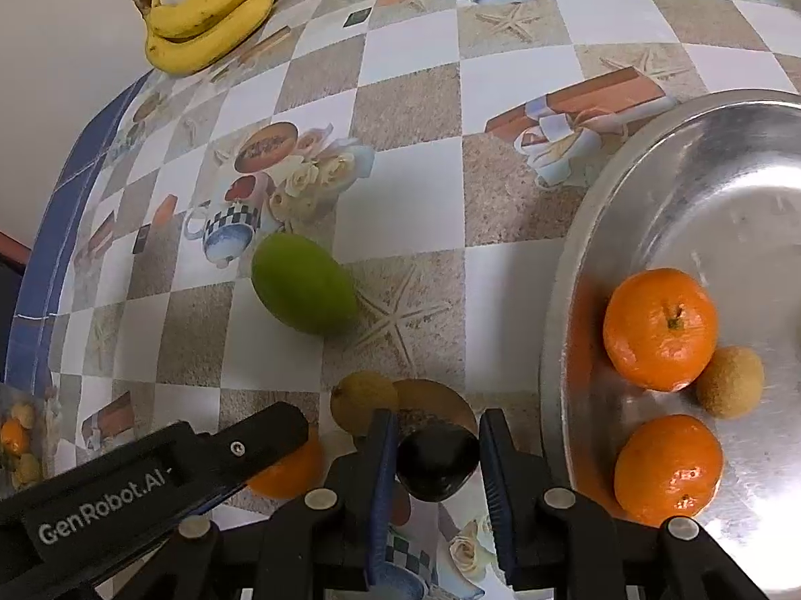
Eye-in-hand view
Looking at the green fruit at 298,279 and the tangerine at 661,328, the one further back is the green fruit.
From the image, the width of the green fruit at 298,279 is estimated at 3.5 centimetres.
